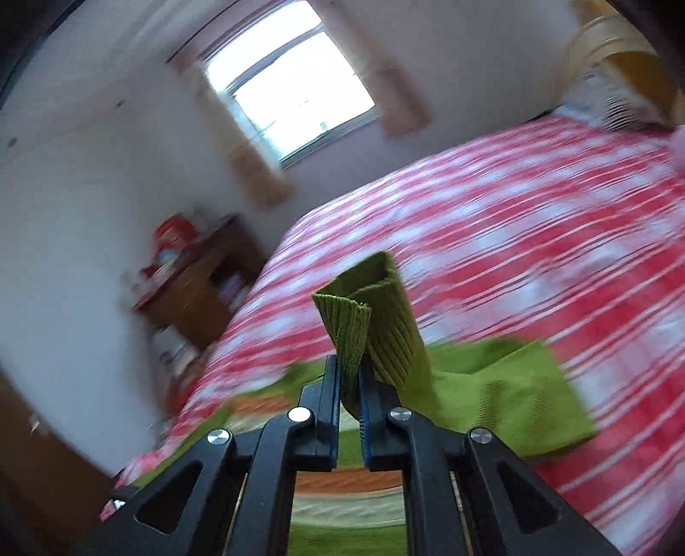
**What distance separates the surface at [307, 398] from the camera? I need it in centimetres. Reply in plain English.**
I'd say 8.7 centimetres.

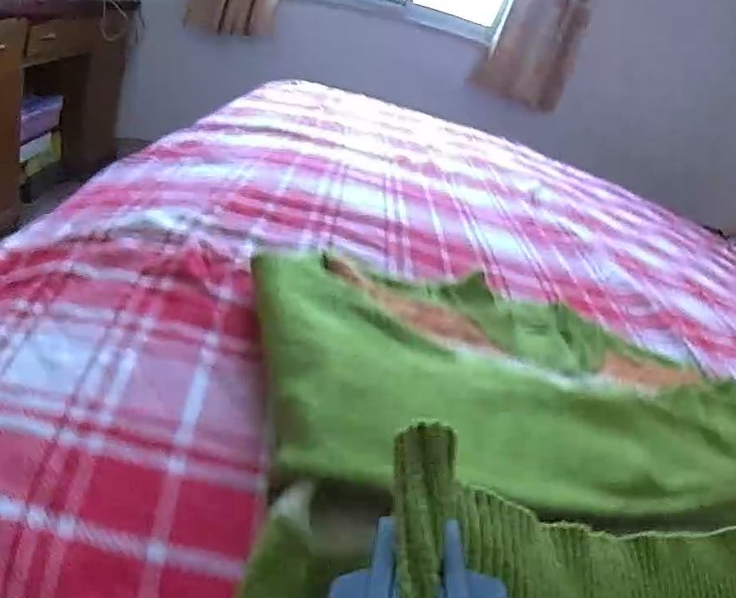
**What distance separates the surface at [474, 415] from the camera? I need it in centimetres. Reply in plain English.**
I'd say 24.3 centimetres.

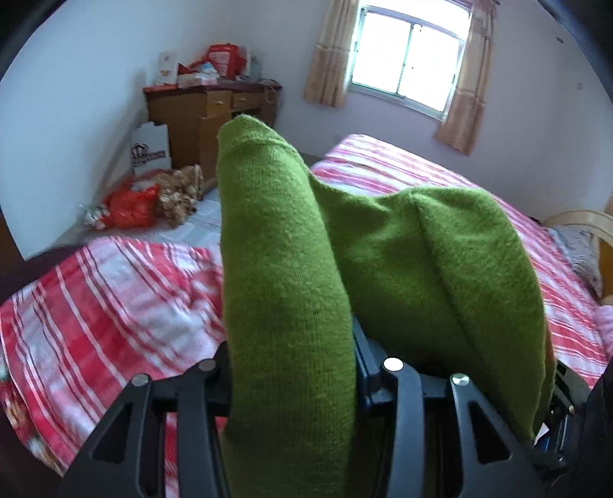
**What distance separates the surface at [394, 263] from the camera? I need it in centimetres. Reply in plain English.**
I'd say 12.7 centimetres.

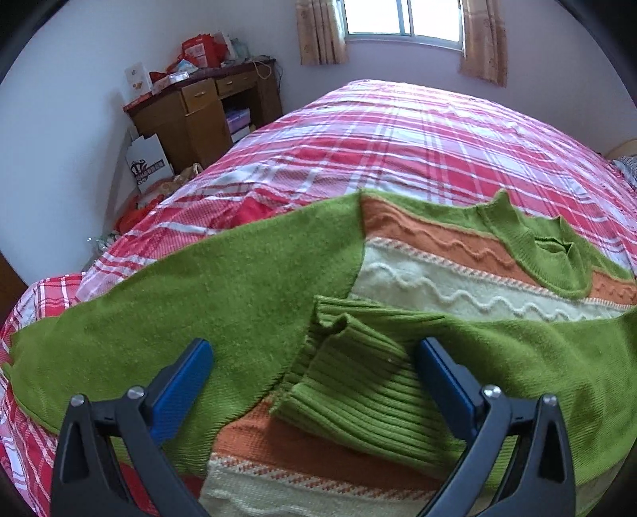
**What distance separates the surface at [370, 464] from the camera? I need it in centimetres. Reply in plain English.**
I'd say 7.1 centimetres.

